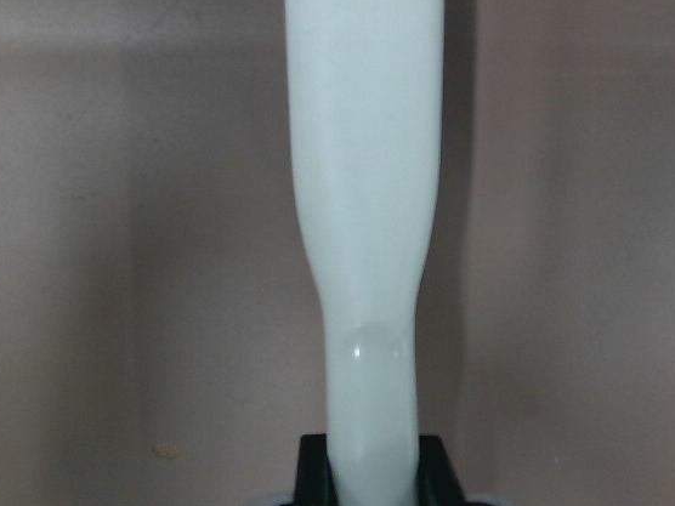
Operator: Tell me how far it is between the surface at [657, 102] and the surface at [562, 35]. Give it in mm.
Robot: 41 mm
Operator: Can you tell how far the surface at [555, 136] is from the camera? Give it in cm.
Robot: 20 cm
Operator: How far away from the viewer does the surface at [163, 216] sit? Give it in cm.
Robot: 20 cm
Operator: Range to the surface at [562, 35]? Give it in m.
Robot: 0.19 m
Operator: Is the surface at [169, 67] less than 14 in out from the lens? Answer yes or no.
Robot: yes
